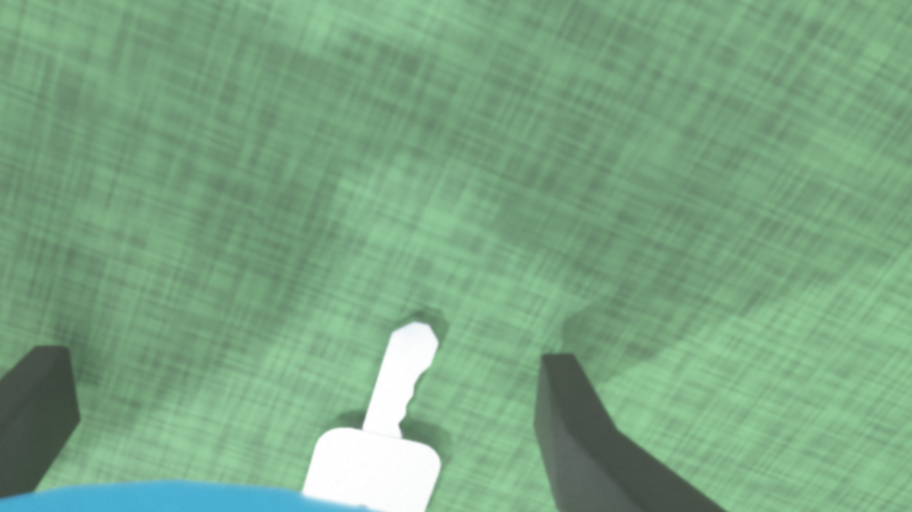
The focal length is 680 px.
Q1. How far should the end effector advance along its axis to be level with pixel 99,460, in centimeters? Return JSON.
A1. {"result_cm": 0.6}

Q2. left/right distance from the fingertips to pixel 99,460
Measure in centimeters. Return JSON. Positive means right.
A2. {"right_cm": -4.2}

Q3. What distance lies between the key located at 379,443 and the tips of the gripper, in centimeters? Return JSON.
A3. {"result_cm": 1.9}

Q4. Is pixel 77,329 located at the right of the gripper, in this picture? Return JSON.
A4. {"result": false}

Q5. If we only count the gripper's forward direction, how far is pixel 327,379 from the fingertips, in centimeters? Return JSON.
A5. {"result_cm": 0.5}

